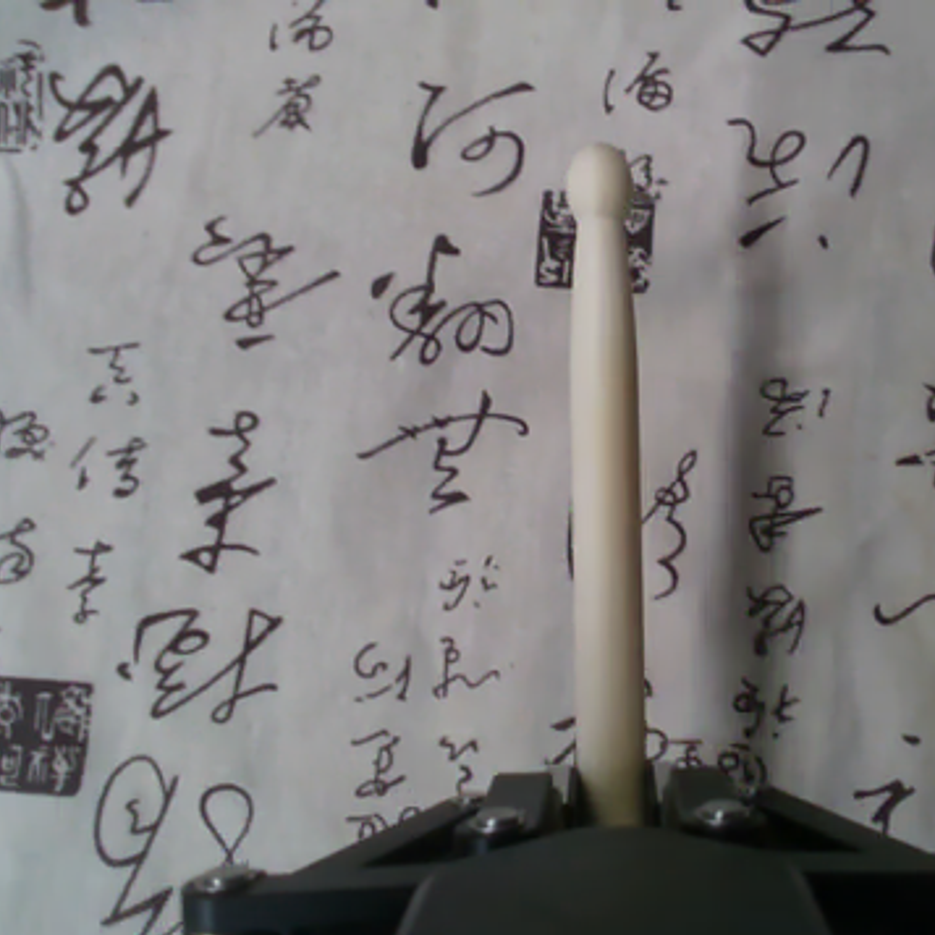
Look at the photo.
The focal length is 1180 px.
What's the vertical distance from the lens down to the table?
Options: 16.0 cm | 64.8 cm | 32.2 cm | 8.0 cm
32.2 cm
